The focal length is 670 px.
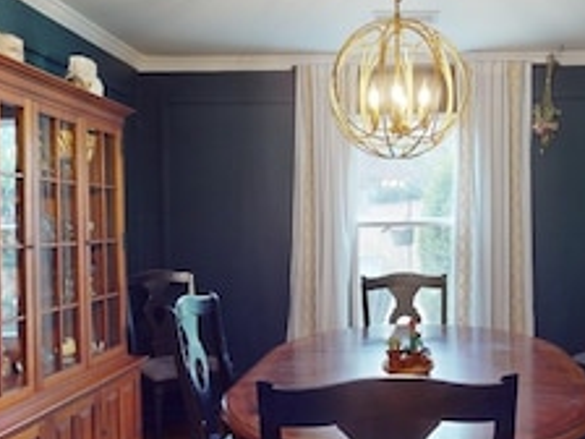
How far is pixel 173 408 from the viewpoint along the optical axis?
14.7 feet

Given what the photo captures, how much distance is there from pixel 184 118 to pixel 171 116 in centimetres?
9

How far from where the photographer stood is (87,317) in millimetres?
3242

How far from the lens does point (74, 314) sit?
3.15 metres

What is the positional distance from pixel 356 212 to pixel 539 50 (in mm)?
1617

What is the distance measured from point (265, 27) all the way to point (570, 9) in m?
1.70

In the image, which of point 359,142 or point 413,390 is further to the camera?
point 359,142

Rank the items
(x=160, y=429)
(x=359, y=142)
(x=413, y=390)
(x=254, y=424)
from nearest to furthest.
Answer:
(x=413, y=390) < (x=254, y=424) < (x=359, y=142) < (x=160, y=429)

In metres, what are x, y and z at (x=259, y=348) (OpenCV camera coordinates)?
(-0.17, 0.87, 4.59)

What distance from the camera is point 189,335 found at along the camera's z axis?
2524 mm

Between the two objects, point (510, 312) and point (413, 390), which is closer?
point (413, 390)

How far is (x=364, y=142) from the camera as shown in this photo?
106 inches

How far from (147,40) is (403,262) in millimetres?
2160

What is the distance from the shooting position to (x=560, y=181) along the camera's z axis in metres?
4.21

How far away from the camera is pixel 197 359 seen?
102 inches

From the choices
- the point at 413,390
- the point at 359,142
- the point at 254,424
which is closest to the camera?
the point at 413,390

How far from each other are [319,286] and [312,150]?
0.90 metres

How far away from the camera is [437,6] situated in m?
3.40

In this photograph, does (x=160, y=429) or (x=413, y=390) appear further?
(x=160, y=429)

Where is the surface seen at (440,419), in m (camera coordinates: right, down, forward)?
(0.29, 0.38, 1.22)

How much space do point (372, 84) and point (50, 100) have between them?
1340mm

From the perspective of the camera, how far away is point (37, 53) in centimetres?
352

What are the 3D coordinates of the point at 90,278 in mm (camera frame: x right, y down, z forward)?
(-896, 275, 3295)
